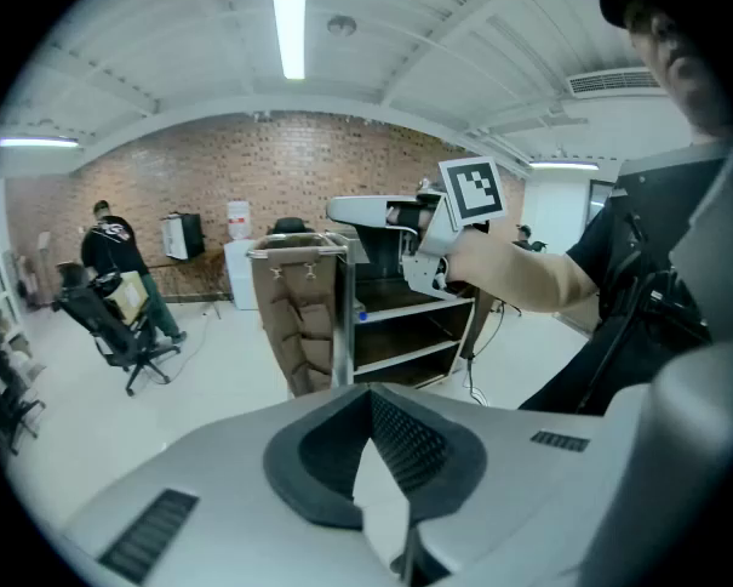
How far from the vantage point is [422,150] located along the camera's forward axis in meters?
2.787

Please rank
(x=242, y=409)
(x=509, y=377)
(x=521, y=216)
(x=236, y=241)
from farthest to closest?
(x=521, y=216)
(x=236, y=241)
(x=509, y=377)
(x=242, y=409)

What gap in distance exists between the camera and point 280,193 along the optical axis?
270.5 cm

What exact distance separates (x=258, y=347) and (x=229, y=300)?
167.1 cm

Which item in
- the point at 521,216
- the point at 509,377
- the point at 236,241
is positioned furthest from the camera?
the point at 521,216

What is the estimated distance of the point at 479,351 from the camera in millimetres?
2465

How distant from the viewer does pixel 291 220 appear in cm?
231.9

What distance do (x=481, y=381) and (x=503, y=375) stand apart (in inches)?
16.48

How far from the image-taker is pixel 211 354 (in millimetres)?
2043

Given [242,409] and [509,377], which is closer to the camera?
[242,409]

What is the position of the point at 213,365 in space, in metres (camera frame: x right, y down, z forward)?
(-1.973, 0.944, 1.903)

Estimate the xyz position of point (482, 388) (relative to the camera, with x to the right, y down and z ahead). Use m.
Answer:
(1.434, 1.203, 1.895)

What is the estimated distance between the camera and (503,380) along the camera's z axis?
1980 millimetres

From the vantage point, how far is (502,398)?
1.741 meters

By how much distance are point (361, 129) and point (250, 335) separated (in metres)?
3.840

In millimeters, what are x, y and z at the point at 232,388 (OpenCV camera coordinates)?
(-1538, 1096, 1705)

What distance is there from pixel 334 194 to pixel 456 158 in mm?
2586

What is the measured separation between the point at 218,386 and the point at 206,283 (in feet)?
7.709

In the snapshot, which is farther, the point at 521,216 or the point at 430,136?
the point at 521,216

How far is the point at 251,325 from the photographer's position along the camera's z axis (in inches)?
106.32

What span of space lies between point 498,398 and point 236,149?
532.5 centimetres

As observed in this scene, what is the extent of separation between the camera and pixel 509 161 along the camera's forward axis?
3.105m

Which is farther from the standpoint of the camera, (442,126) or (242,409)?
(442,126)
